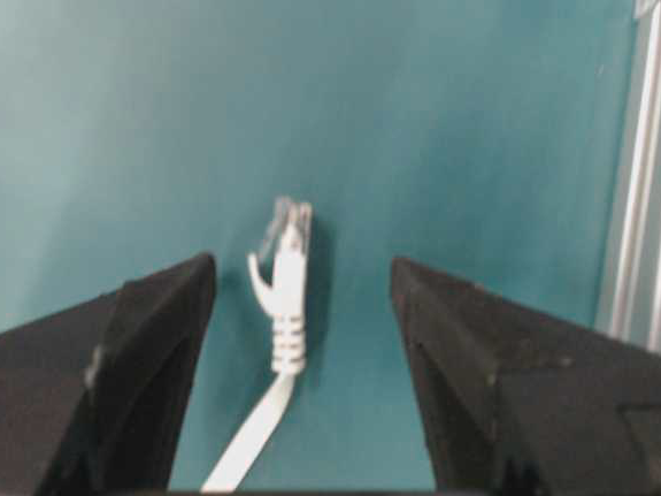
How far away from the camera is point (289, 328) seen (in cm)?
17.1

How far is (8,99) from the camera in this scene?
178 mm

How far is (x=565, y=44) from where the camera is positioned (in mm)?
185

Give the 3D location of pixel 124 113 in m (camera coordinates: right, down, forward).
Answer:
(-0.050, -0.032, 0.179)

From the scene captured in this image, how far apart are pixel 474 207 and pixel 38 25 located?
4.50 inches

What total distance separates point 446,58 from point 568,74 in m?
0.030

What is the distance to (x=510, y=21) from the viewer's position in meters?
0.184

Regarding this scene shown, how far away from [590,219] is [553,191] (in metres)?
0.011

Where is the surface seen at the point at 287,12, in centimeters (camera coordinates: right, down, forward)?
(-1.0, -5.8, 18.3)

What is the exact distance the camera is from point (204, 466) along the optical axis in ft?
0.576

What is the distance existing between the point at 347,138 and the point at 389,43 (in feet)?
0.084

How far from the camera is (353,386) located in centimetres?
17.8

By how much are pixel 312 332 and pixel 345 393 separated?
17mm

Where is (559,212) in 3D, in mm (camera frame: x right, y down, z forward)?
(55, -9, 182)

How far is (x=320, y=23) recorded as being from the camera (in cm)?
18.2

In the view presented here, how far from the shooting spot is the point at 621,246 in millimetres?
175

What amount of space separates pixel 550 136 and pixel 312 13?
0.065 m

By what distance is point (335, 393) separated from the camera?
0.178 m
